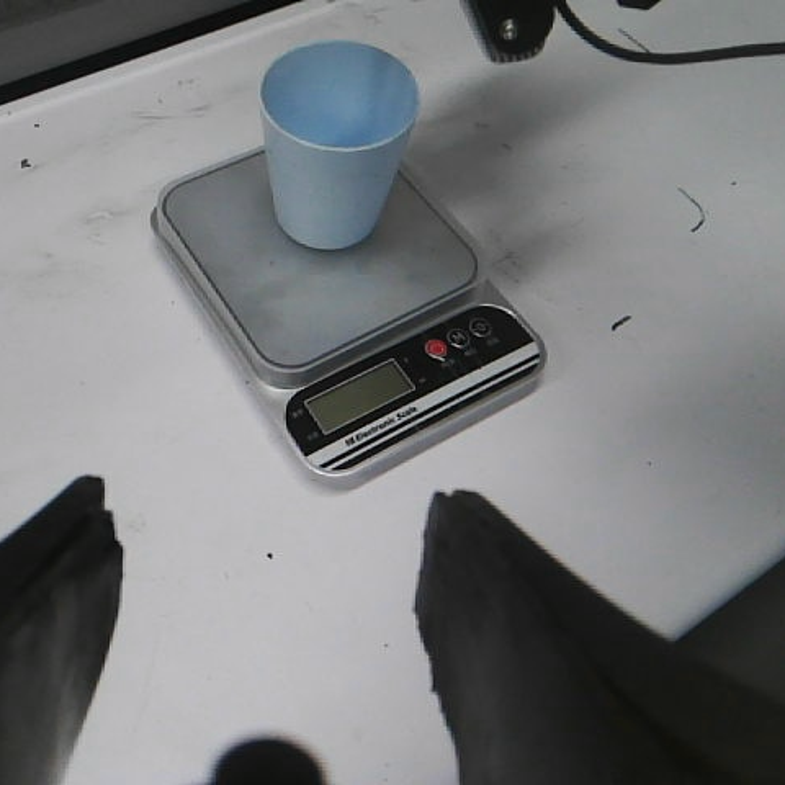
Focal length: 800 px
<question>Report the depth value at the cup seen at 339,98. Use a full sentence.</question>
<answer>In camera coordinates, the cup seen at 339,98 has a depth of 41.2 centimeters.</answer>
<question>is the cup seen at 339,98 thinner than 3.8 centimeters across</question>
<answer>No</answer>
